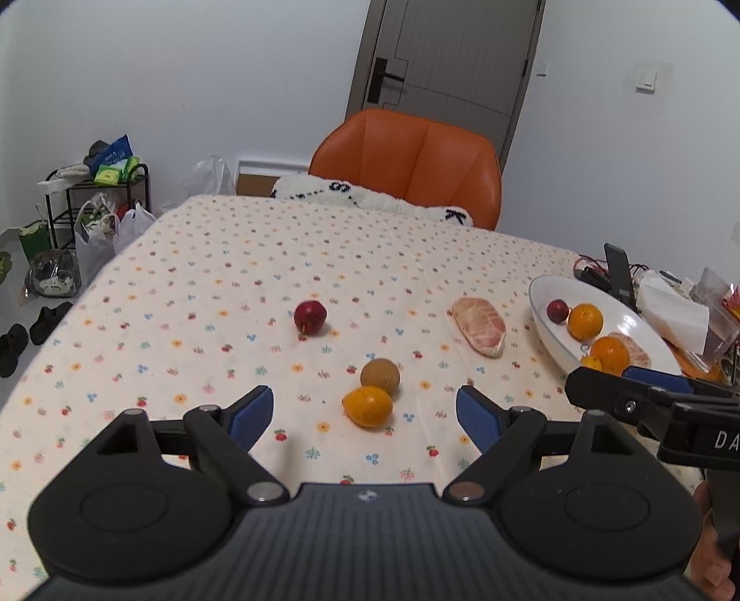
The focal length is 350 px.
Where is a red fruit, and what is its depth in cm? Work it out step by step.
Location: (309, 315)
Opposite edges: (308, 300), (312, 334)
Size in pixels = √((312 − 308)² + (334 − 300)²) = 34 px
Actual size ≈ 2.5 cm
Distance from the camera = focal length × actual size / size in pixels = 350 × 2.5 / 34 = 25.7 cm
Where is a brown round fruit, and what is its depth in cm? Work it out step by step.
Location: (381, 372)
Opposite edges: (362, 368), (399, 380)
Size in pixels = √((399 − 362)² + (380 − 368)²) = 39 px
Actual size ≈ 2.4 cm
Distance from the camera = focal length × actual size / size in pixels = 350 × 2.4 / 39 = 21.5 cm
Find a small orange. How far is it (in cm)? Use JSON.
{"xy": [584, 320], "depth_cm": 29.8}
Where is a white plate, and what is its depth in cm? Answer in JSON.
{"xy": [545, 289], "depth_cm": 33.8}
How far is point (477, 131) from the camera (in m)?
1.538
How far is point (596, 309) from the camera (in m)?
0.300
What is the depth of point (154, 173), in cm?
144.2
